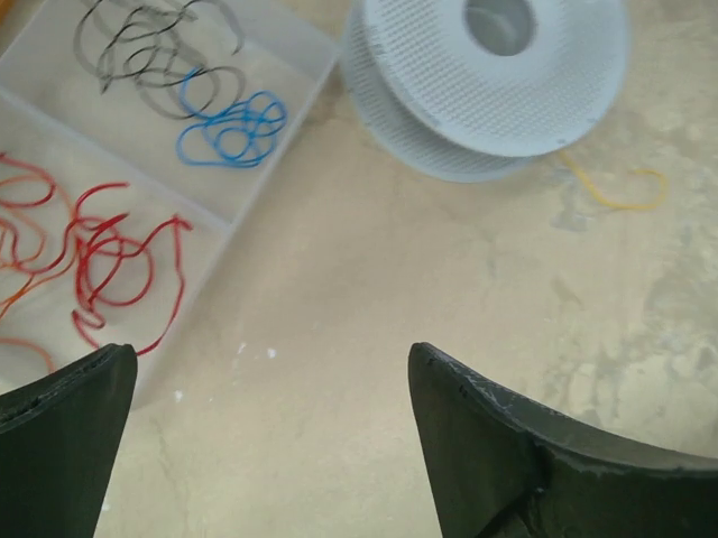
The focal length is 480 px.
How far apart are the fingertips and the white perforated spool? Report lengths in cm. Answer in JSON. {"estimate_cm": 25.7}
